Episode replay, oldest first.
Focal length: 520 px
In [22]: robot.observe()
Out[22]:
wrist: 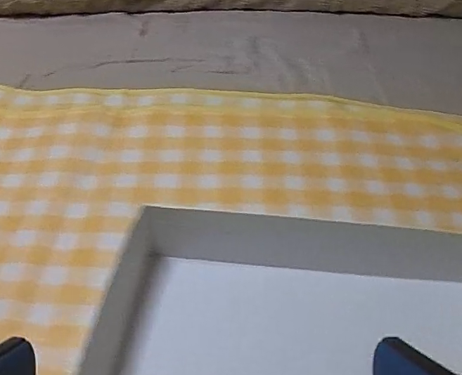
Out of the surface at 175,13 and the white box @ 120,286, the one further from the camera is the surface at 175,13.
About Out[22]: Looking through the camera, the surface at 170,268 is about 39 cm away.
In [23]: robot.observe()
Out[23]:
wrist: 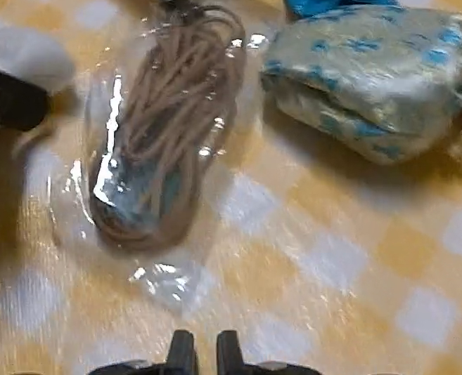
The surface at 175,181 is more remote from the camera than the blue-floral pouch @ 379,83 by 3 cm.
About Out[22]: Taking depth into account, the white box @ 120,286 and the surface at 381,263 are 19 cm apart.
